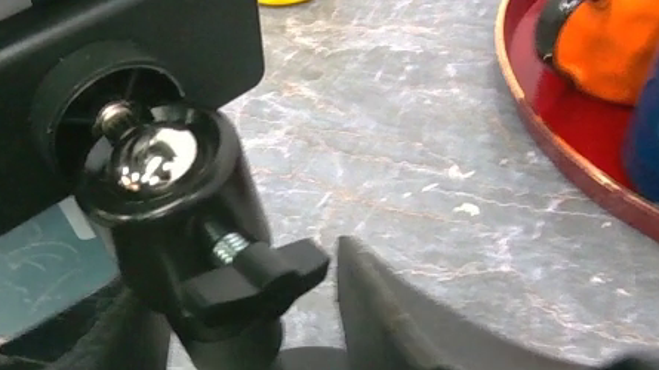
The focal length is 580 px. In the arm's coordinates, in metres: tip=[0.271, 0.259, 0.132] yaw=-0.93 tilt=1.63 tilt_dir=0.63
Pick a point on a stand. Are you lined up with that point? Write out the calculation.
Stand: pixel (157, 162)
Spot straight below the gripper: (258, 250)
Error right in the image: about -0.006 m
Error up in the image: about -0.028 m (as if seen from straight overhead; perspective puts the point's pixel above the landing spot)
Image right, in the arm's axes = (cos(yaw), sin(yaw)) = (cos(-0.93), sin(-0.93)) = (0.598, -0.802)
Image up, in the arm's axes = (-sin(yaw), cos(yaw)) = (0.802, 0.598)
Move = error right * image right + error up * image up = -0.006 * (0.598, -0.802) + (-0.028) * (0.802, 0.598) = (-0.026, -0.012) m
New position = tip + move = (0.271, 0.259) + (-0.026, -0.012) = (0.245, 0.247) m
Length of the move = sqrt((-0.026)^2 + (-0.012)^2) = 0.029 m
Lined up (within 0.02 m)? 0.029 >= 0.02, so no
